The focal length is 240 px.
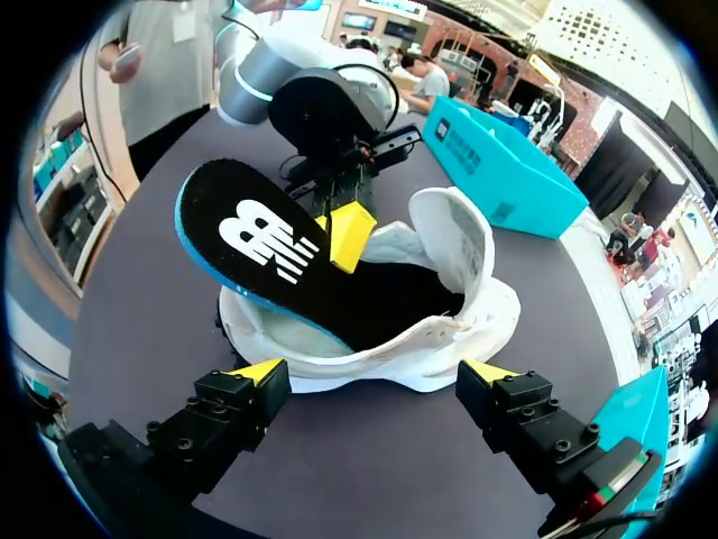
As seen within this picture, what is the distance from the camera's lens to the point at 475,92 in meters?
4.156

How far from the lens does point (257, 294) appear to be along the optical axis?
8.6 cm

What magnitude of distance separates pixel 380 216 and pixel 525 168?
0.244 meters

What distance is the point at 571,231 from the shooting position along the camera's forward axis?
586mm

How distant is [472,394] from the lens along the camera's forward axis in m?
0.089

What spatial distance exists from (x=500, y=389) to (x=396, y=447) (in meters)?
0.156

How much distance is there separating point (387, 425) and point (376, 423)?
0.41 inches

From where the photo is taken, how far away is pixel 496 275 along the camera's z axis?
0.327m

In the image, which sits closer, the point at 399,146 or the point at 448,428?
the point at 399,146

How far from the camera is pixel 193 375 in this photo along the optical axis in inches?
6.20

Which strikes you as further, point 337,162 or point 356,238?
point 337,162

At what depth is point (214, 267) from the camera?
0.234 ft

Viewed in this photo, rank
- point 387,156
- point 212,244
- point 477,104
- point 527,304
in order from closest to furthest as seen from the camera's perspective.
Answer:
point 212,244, point 387,156, point 527,304, point 477,104

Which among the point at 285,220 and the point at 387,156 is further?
the point at 387,156

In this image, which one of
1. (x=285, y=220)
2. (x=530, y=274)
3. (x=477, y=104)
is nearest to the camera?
(x=285, y=220)

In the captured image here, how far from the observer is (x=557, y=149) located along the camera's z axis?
3.892 meters

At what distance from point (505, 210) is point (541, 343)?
23.4cm

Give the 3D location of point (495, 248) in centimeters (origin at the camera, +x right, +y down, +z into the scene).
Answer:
(21.2, -4.8, 37.5)

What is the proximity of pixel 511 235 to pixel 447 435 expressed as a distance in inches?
14.84

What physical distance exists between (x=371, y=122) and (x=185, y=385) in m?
0.286

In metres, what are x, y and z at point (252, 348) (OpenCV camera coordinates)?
(-0.070, 0.042, 0.119)

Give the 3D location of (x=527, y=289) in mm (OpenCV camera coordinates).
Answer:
(253, 21, 331)

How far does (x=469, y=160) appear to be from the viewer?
38.9 cm
